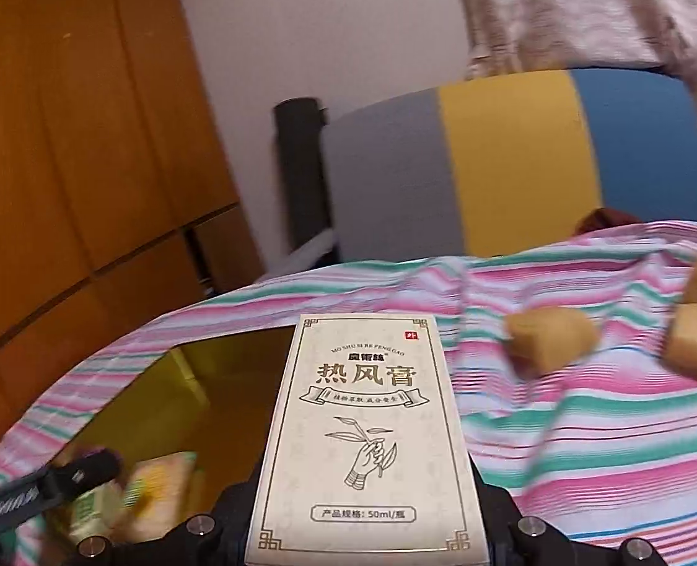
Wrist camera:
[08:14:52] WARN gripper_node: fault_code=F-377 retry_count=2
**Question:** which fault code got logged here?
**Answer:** the fault code logged is F-377.

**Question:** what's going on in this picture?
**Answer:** a gripper is holding a cream box with chinese writing on it above a bed with striped covers, with a gold-coloured open box off to the left.

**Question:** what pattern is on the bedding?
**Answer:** pink, green and white stripes

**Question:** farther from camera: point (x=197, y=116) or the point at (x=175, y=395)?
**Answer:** Point (x=197, y=116)

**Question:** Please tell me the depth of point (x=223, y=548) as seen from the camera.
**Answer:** 2.5 inches

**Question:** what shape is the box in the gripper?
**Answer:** a rectangular box

